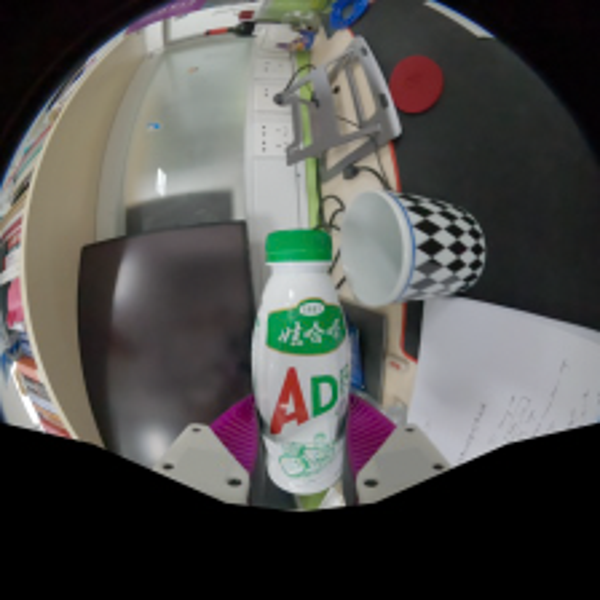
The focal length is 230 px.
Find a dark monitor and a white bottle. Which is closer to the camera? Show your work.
Dark monitor: pixel (167, 317), depth: about 29.4 cm
White bottle: pixel (301, 349), depth: about 9.8 cm
Comparison: 9.8 < 29.4
Closer: white bottle
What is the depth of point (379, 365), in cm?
29.5
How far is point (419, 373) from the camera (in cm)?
21.8
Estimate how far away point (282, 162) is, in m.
0.390
